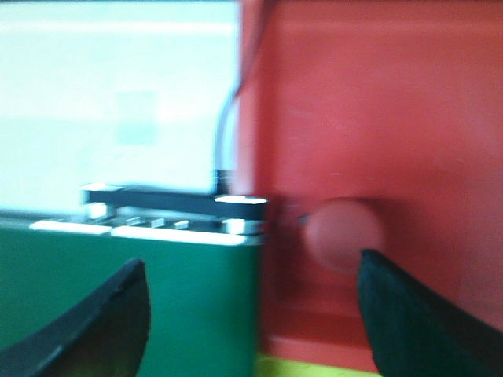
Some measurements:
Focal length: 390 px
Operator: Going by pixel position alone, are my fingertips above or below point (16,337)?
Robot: above
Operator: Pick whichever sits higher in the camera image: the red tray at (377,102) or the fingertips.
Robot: the red tray at (377,102)
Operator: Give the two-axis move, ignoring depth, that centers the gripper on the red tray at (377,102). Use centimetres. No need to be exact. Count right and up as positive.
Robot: 8, 3
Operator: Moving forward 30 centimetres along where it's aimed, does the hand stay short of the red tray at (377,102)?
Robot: no
